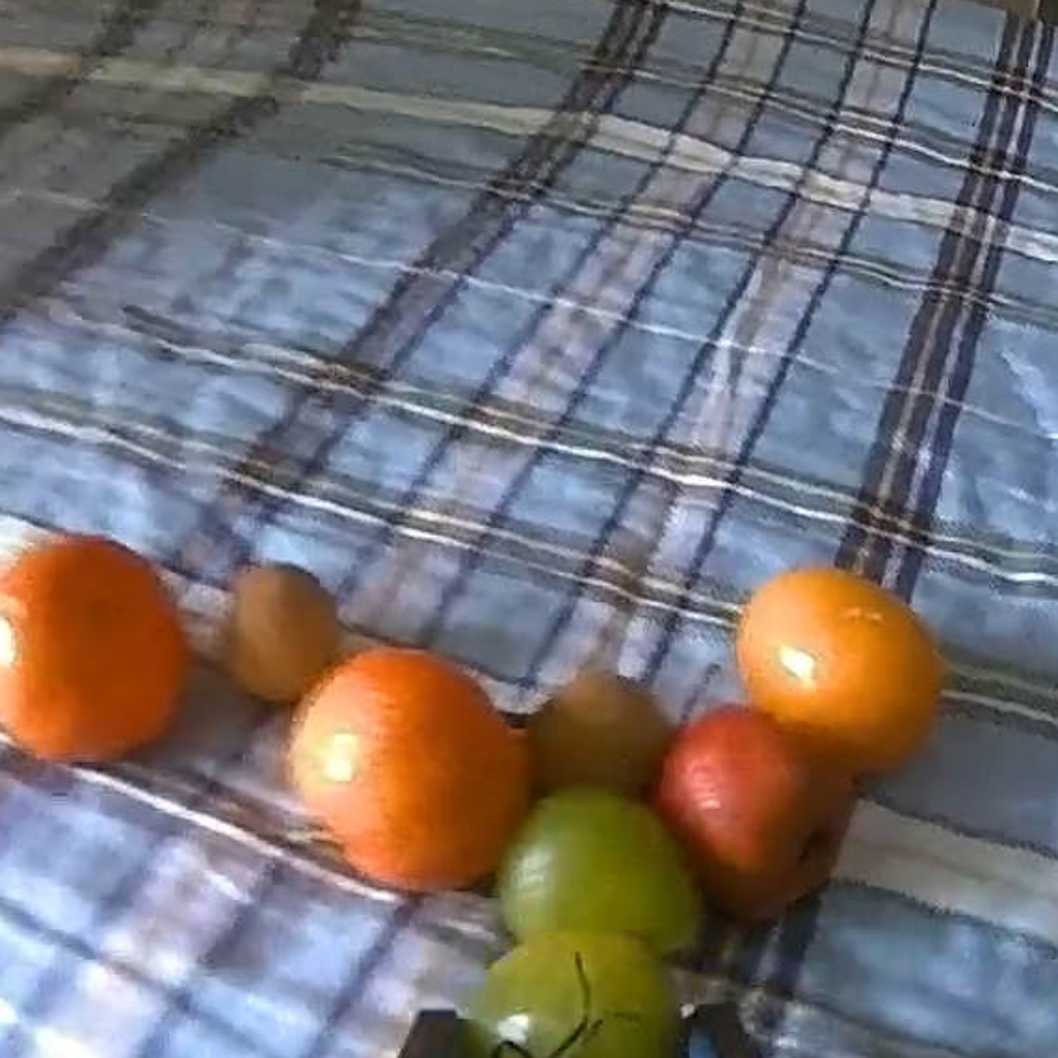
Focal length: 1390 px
### How wide must the gripper open to fit around the red fruit near (x=753, y=807)?
Options: 0.05 meters | 0.01 meters | 0.03 meters
0.03 meters

### What distance is there between the green fruit near (x=568, y=1025) and the red fruit near (x=753, y=807)?
Options: 0.08 meters | 0.05 meters
0.08 meters

### The green fruit near (x=568, y=1025) is how far from the camera?
Options: 0.61 meters | 0.23 meters | 0.37 meters | 0.14 meters
0.14 meters

### Estimate the camera's range to the small orange near (x=73, y=631).
Options: 0.11 meters | 0.22 meters | 0.45 meters | 0.92 meters
0.22 meters

### What's the range from the camera to the red fruit near (x=753, y=807)?
Options: 0.37 meters | 0.21 meters
0.21 meters

